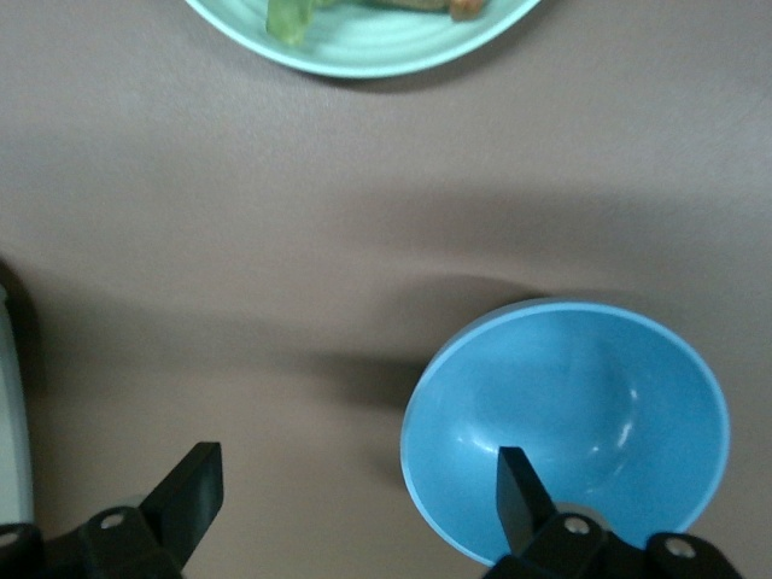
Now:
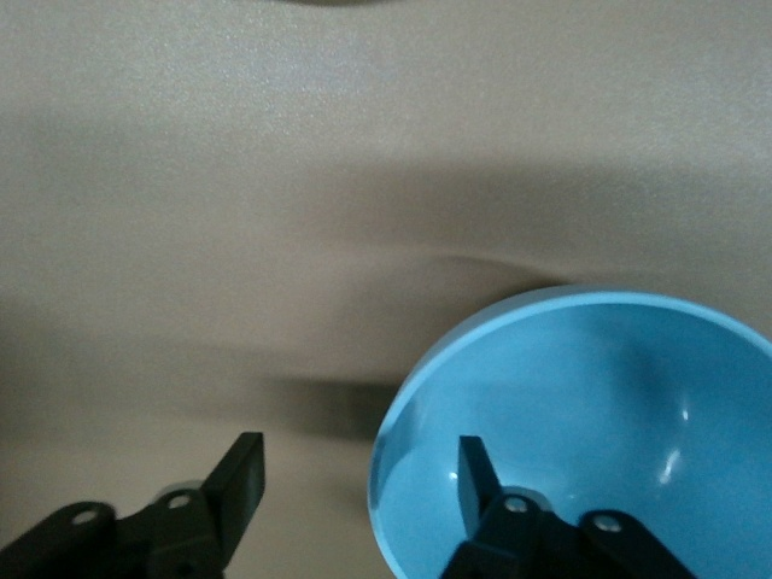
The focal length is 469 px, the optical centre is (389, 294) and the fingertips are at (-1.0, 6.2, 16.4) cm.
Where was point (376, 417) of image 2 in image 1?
[404, 394]
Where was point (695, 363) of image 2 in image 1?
[641, 357]
